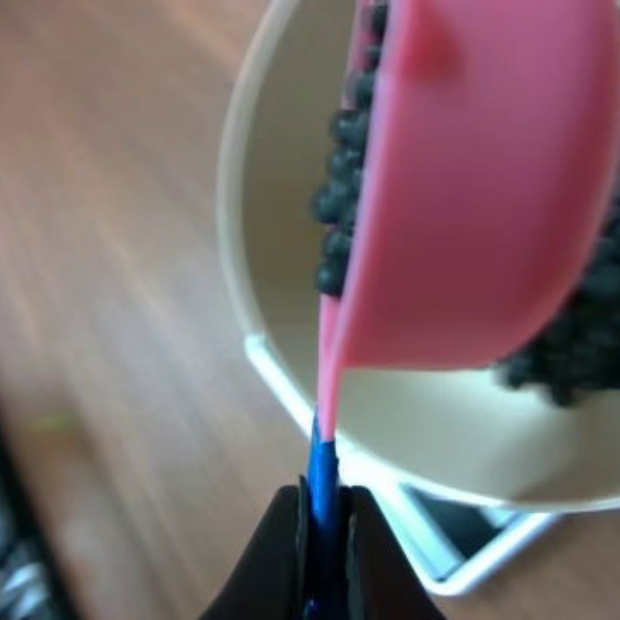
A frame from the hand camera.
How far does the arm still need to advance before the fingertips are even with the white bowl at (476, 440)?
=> Approximately 5.3 cm.
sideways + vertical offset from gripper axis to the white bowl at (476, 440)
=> Right: 4.1 cm / down: 2.5 cm.
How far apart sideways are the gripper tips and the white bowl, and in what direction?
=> Right: 4.1 cm.
